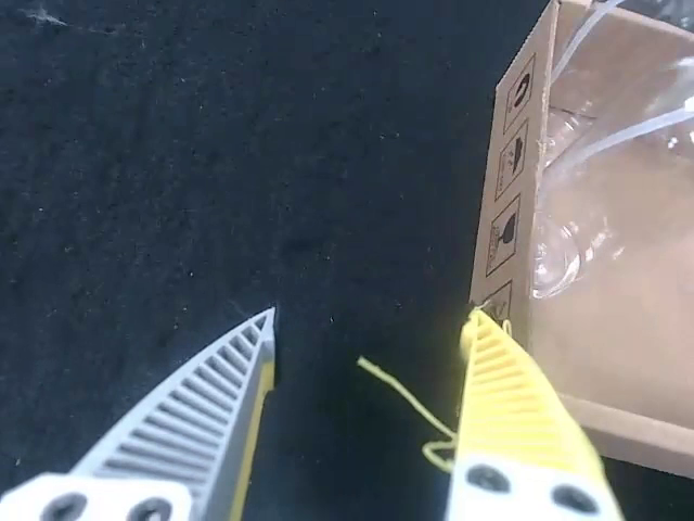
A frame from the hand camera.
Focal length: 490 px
estimated depth of pixel 144,418: 9 cm
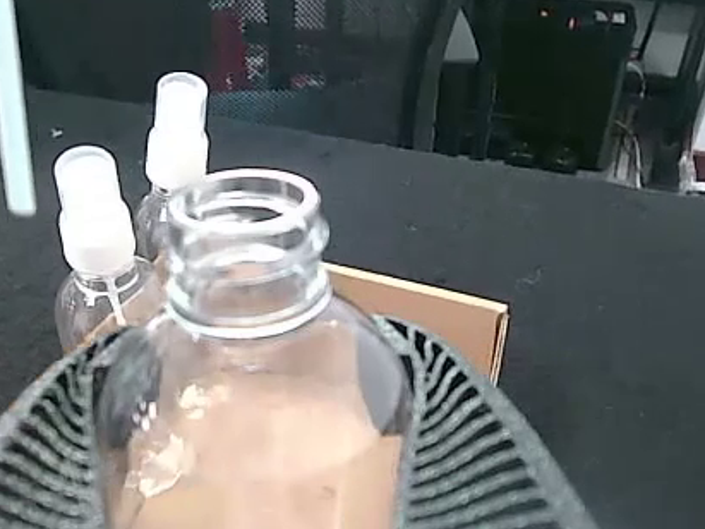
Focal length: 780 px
estimated depth of pixel 618,215: 42 cm
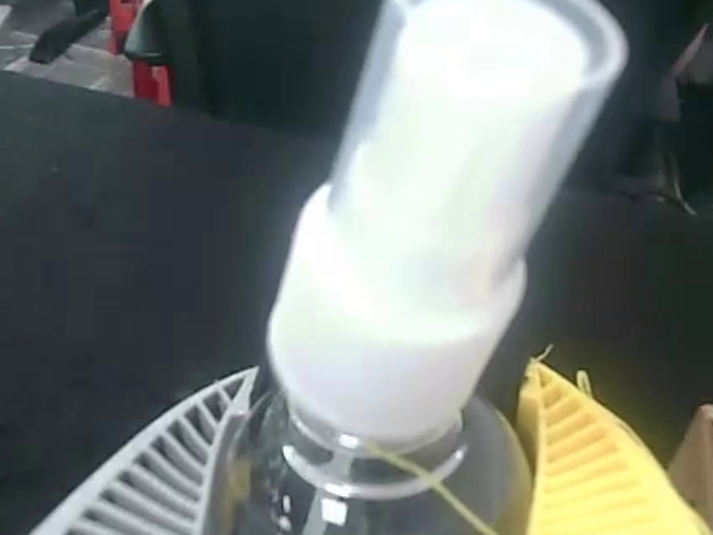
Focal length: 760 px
estimated depth of pixel 46,346: 31 cm
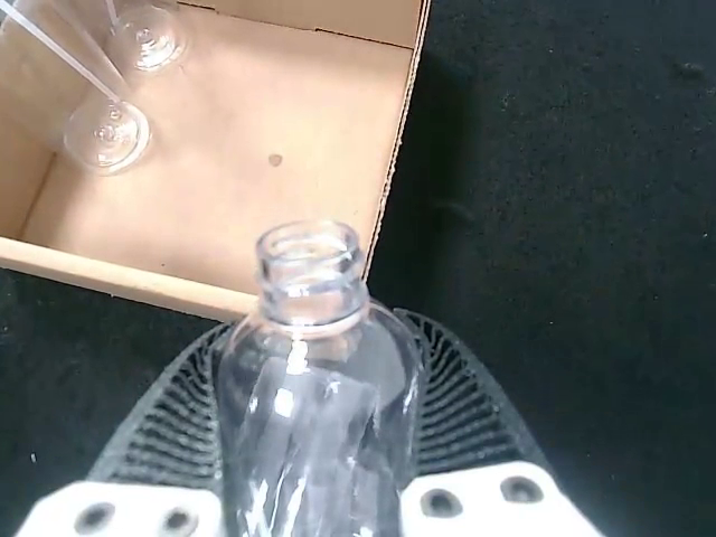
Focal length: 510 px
estimated depth of pixel 417,242: 22 cm
